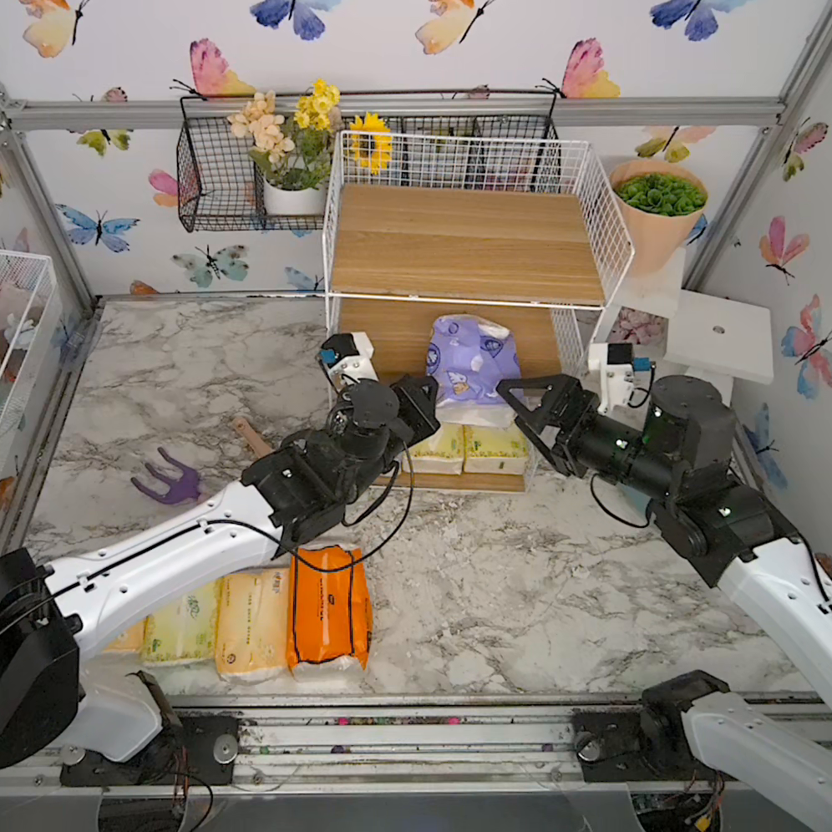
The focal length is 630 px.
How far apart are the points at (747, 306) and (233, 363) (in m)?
0.859
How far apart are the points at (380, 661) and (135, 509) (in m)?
0.425
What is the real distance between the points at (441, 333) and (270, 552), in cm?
36.6
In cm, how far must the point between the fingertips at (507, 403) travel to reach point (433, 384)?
8.8
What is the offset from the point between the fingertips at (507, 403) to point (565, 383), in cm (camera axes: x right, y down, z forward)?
3.8, -2.6, -8.8
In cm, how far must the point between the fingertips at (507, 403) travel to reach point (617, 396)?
11.8
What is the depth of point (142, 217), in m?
1.133
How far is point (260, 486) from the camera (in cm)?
55.5
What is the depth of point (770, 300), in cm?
102.0
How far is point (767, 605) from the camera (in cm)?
49.6
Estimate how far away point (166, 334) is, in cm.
118.3
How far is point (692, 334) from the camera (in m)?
0.968
